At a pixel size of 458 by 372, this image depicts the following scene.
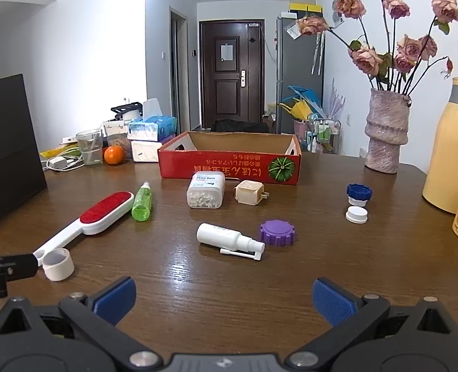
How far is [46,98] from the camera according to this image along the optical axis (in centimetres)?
298.1

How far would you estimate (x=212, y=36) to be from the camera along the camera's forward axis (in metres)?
4.407

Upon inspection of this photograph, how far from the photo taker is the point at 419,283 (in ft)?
0.943

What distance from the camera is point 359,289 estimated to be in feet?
0.954

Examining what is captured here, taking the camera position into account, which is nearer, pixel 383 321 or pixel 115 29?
pixel 383 321

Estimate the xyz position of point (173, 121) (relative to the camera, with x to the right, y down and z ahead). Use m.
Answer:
(-0.171, -0.203, 0.821)

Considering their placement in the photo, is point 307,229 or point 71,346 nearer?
point 71,346

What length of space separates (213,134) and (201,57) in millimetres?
4393

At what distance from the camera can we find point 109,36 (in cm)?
259.0

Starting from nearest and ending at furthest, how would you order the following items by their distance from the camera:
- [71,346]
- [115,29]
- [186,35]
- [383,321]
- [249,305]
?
[71,346] → [383,321] → [249,305] → [115,29] → [186,35]

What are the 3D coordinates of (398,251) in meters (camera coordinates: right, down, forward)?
(0.267, 0.096, 0.359)

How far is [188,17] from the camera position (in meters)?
3.930

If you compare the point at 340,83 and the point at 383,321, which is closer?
the point at 383,321

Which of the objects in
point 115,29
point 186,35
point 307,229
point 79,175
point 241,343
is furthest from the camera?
point 186,35

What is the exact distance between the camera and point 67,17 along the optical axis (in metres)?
2.518

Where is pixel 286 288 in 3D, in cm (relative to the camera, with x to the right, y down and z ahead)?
(6.8, 12.0, 30.2)

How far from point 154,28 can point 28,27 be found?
2.003 metres

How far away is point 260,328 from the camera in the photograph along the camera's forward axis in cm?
24.9

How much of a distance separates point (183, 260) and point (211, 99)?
15.814 feet

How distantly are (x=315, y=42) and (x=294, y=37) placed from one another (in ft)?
0.836

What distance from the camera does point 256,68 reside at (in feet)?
14.842

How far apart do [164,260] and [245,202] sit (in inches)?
8.15

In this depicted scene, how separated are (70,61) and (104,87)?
66.9 cm
